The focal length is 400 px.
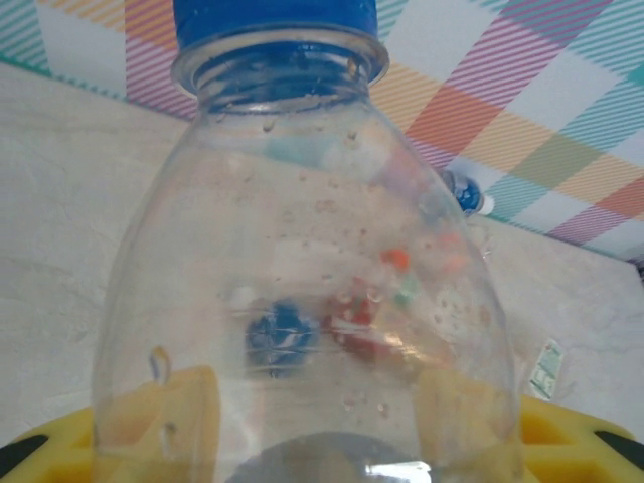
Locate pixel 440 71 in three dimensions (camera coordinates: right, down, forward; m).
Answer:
(0.140, -0.193, 0.444)

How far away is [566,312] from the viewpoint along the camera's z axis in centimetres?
60.2

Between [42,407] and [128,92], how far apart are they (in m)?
0.367

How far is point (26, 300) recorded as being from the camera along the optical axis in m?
0.347

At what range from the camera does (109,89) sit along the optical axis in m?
0.489

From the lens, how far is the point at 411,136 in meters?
0.527

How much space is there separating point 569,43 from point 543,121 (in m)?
0.105

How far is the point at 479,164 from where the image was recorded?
1.850ft

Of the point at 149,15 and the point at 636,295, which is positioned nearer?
the point at 149,15

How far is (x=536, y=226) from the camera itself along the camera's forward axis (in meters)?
0.683

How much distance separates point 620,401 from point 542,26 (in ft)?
1.689

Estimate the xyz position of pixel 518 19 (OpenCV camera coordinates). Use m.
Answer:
(0.202, -0.223, 0.390)

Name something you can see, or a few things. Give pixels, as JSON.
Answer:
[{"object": "clear bottle", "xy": [302, 271]}]

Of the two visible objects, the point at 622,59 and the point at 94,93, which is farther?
the point at 94,93

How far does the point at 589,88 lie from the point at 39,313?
61.6 cm

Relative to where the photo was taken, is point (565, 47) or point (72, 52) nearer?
point (565, 47)

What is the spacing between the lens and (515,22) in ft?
1.286

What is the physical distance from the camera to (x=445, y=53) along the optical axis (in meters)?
0.425
